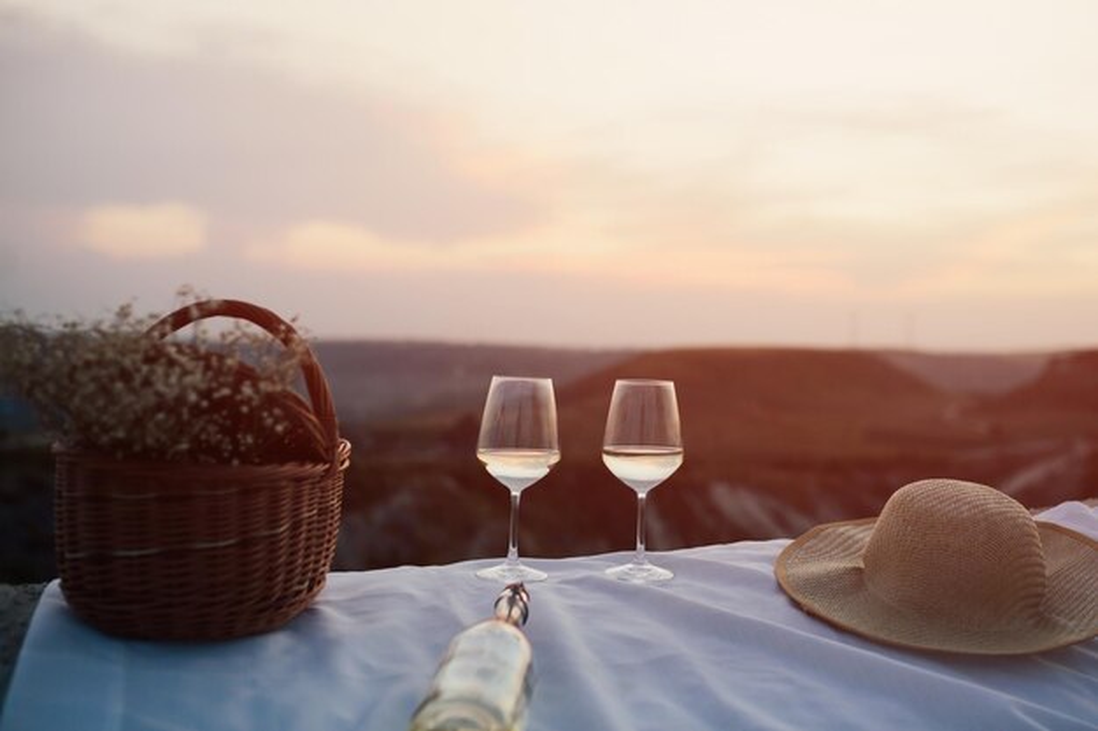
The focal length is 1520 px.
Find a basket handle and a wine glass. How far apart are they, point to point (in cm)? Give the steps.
Basket handle: pixel (276, 332), depth: about 150.6 cm
Wine glass: pixel (518, 454), depth: about 172.6 cm
Gap in the image plane: about 27.1 cm
Depth gap = 172.6 - 150.6 = 22.0 cm
Straight-line distance = sqrt(gap in the image plane^2 + depth gap^2) = sqrt(27.1^2 + 22.0^2) = 34.9 cm
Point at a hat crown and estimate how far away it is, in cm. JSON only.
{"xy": [956, 554], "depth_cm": 162.6}
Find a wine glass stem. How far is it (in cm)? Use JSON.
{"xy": [514, 530], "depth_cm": 175.3}
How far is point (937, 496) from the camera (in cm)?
166.3
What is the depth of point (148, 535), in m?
1.42
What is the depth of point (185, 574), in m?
1.43
